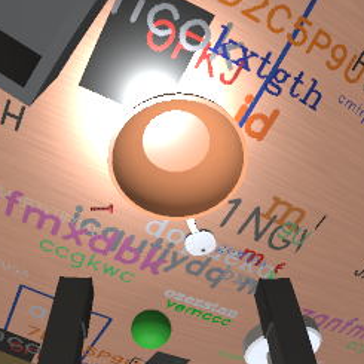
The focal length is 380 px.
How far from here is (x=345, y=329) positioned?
40.4 cm

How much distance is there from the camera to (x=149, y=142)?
0.266 meters

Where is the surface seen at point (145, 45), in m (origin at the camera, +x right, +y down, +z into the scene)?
(-0.023, -0.090, 0.235)

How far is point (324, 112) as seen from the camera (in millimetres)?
265

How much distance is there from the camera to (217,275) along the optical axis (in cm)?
34.2

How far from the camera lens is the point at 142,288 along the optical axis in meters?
0.347

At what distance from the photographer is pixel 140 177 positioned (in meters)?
0.269

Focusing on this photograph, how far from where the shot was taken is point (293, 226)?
317mm

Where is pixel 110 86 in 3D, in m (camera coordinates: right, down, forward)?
(-0.048, -0.065, 0.248)

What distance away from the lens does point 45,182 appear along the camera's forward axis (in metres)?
0.283

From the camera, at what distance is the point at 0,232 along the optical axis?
30.7 cm
